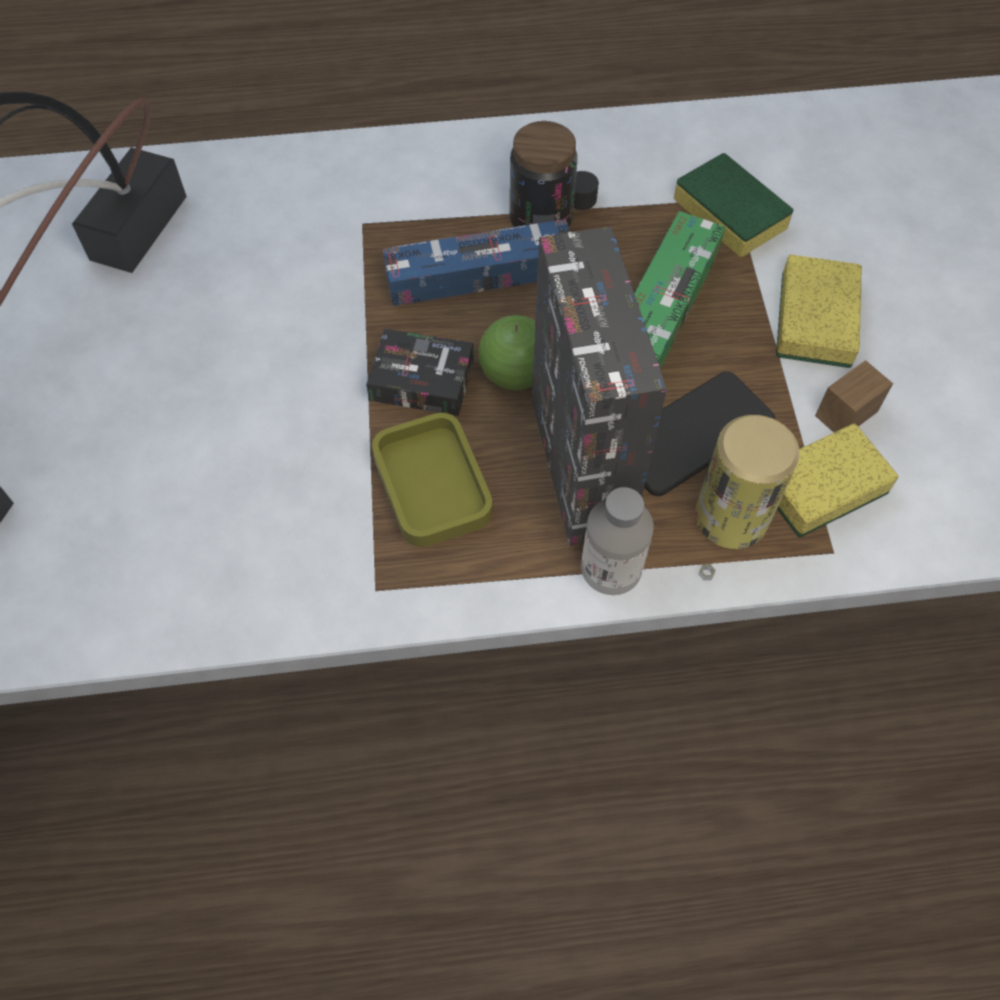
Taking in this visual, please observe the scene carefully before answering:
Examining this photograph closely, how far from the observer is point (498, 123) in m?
1.221

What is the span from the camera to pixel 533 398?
1.008 m

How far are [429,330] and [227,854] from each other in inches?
36.30

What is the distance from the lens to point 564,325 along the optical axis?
79.0cm

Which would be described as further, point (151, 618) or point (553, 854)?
point (553, 854)

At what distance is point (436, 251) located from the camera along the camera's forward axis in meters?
1.071

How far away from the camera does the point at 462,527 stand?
3.081 ft

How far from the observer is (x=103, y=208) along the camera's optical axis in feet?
3.523

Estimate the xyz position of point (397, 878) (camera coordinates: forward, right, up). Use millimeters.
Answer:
(1553, -151, -556)

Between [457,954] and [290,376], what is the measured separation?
90.7 centimetres

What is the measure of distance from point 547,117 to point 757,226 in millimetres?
294

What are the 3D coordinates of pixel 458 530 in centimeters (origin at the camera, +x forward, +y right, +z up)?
(94.1, -3.7, -2.7)

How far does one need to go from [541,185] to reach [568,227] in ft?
0.178

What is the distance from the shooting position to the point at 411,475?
0.979m

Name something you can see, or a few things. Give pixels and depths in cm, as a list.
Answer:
- sponge (835, 480): 94.4 cm
- jar (542, 174): 105.1 cm

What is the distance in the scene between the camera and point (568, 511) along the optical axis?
3.012ft

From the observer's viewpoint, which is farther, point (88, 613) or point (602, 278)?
point (88, 613)

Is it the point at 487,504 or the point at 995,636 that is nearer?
the point at 487,504
